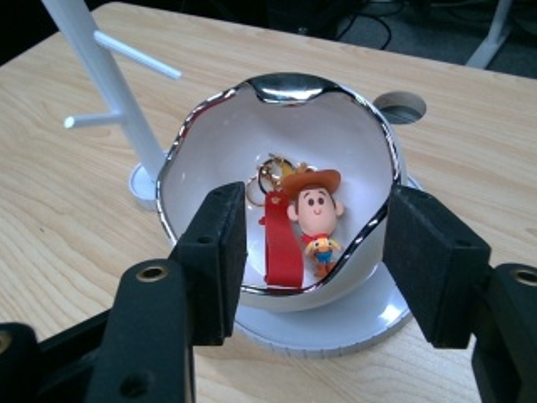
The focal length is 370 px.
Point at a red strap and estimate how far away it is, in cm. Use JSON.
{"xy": [282, 251], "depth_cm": 18.0}
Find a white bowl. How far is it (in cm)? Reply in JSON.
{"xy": [282, 123], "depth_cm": 25.3}
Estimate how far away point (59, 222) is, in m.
0.317
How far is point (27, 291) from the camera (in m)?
0.278
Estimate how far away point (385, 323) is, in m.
0.211
